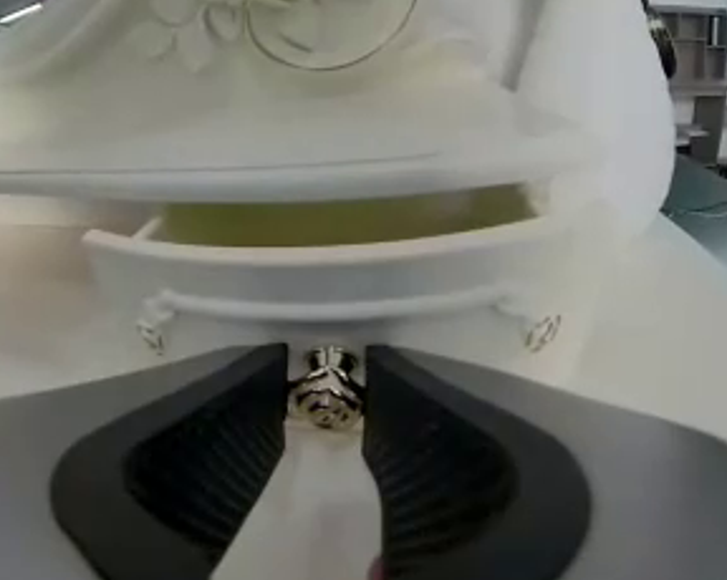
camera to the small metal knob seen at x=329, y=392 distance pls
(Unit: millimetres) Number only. 116
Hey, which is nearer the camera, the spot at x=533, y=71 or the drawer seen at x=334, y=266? drawer seen at x=334, y=266
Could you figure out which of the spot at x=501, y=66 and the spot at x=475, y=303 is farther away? spot at x=501, y=66
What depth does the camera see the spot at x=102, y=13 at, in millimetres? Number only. 175
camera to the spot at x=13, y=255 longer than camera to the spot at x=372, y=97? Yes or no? yes
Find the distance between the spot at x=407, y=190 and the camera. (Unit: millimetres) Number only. 115
